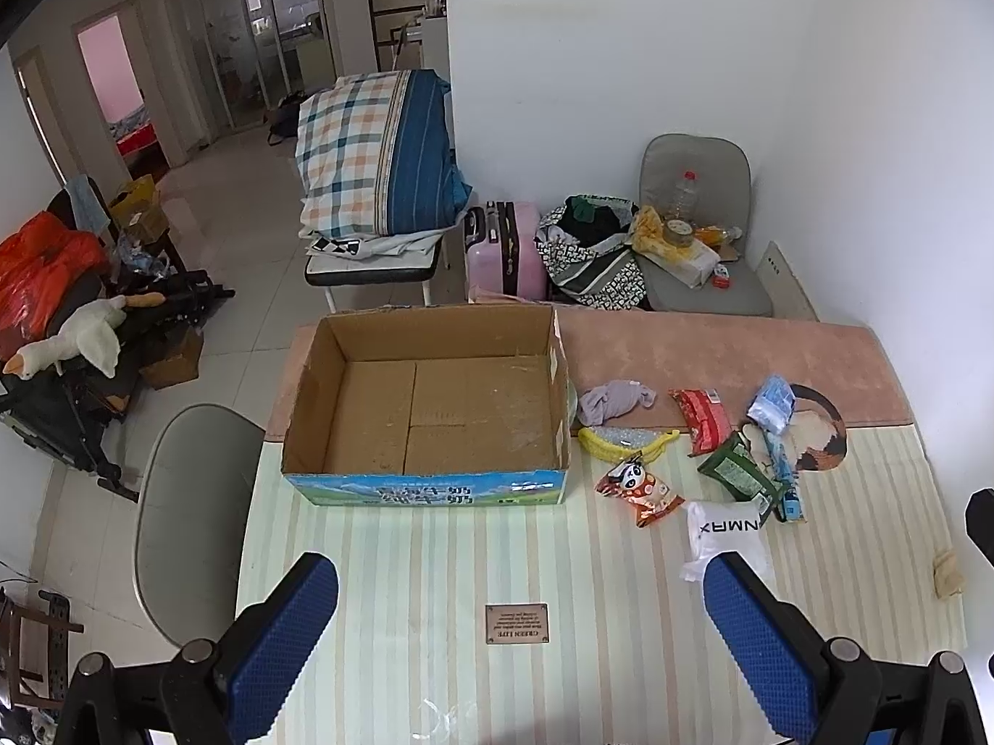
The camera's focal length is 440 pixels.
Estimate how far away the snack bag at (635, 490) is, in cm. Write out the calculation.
Physical size: about 8.9 cm
Edge pixels: (614, 467), (661, 517)
Apparent size = sqrt((661 - 614)^2 + (517 - 467)^2) = 69 px
Distance = focal length * physical size / apparent size = 440 * 8.9 / 69 = 56.8 cm
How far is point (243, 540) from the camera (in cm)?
57.0
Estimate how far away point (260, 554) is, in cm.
52.5
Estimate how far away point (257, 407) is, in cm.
149.8
